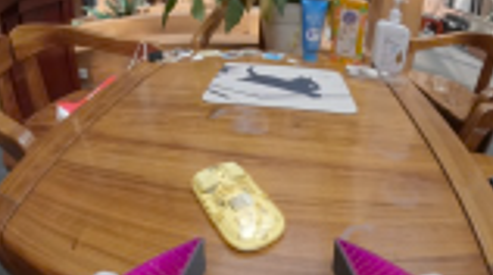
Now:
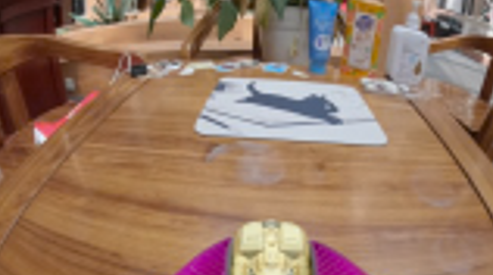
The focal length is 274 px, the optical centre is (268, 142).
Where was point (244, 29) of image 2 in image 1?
[251, 24]
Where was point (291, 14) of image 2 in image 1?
[291, 10]
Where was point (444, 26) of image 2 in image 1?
[452, 25]
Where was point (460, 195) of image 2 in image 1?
[415, 152]
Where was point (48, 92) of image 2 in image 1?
[64, 79]
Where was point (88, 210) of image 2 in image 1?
[118, 150]
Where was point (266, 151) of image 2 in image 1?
[256, 114]
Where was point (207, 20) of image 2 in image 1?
[216, 14]
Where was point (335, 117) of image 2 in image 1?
[316, 93]
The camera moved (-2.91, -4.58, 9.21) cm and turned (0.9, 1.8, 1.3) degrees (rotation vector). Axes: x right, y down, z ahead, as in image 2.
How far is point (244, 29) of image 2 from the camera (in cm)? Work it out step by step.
In image 1: (251, 24)
Lens distortion: too large to triangulate
Depth ≈ 189.2 cm
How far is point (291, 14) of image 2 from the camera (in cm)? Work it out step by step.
In image 1: (291, 10)
Lens distortion: too large to triangulate
Depth ≈ 87.6 cm
